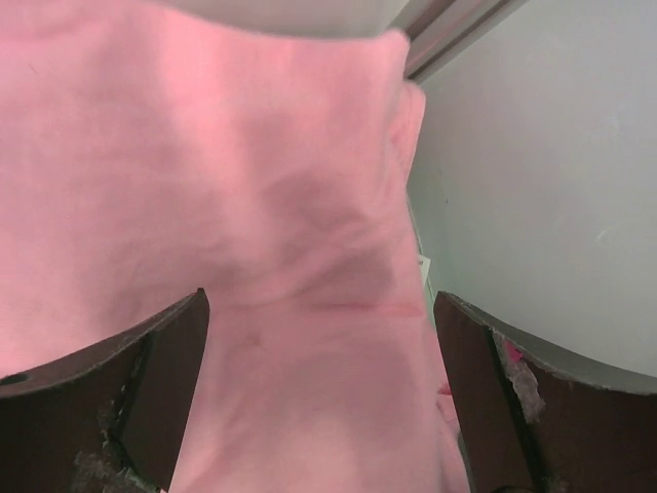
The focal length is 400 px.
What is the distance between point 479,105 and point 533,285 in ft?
0.33

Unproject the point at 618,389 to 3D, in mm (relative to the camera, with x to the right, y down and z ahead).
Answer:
(46, 22, 62)

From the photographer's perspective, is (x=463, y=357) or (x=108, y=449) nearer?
(x=108, y=449)

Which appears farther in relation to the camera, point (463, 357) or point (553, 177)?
point (553, 177)

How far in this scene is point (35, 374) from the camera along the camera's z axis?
0.08 meters

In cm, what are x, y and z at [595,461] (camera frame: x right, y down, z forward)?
(4.3, 3.4, 6.3)

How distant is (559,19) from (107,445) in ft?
0.73

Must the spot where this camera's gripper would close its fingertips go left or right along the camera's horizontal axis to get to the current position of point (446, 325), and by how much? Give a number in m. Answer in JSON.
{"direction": "right", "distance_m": 0.043}

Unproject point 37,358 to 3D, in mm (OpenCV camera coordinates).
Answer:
(-102, 39, 141)

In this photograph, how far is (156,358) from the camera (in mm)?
104

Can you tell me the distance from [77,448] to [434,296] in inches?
9.21

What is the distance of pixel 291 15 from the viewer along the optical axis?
0.637 ft

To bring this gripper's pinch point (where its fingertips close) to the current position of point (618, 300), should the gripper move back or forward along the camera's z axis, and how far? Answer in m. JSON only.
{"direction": "forward", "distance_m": 0.026}

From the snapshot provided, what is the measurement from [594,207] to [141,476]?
19.6 centimetres

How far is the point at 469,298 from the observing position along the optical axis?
24.6 centimetres

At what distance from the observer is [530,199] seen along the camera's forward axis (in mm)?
203

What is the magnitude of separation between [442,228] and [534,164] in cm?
7.2

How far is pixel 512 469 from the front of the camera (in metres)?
0.09

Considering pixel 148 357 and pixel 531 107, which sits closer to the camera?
pixel 148 357

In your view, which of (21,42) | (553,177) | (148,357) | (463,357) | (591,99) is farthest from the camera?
(553,177)

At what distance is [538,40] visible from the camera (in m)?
0.18

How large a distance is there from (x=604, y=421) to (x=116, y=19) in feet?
0.65

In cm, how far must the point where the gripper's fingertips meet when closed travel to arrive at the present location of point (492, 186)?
13.0

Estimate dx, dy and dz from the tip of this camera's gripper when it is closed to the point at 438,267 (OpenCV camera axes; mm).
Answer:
(76, -7, 116)

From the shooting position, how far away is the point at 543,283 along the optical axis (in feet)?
0.67

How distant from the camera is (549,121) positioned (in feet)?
0.61

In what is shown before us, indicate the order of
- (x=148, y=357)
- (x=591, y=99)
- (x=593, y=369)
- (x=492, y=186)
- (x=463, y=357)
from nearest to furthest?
(x=593, y=369) < (x=148, y=357) < (x=463, y=357) < (x=591, y=99) < (x=492, y=186)
